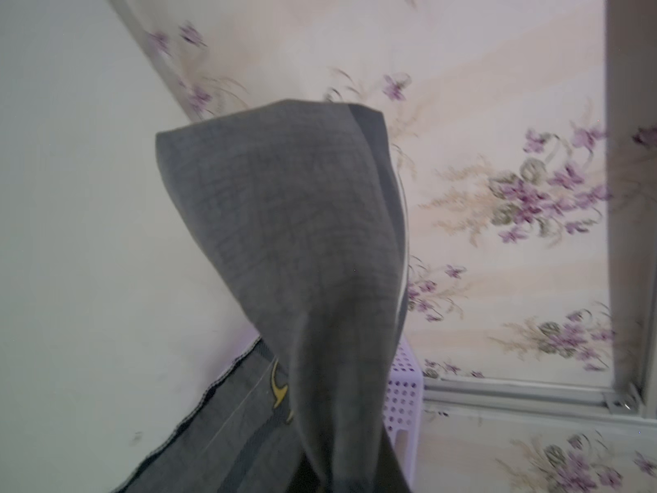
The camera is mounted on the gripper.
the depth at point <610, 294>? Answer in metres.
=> 0.29
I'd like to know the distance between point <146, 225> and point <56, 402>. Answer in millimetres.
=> 129
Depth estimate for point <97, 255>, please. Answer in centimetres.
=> 22
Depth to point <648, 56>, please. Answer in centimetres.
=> 18
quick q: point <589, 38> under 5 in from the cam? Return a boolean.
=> False
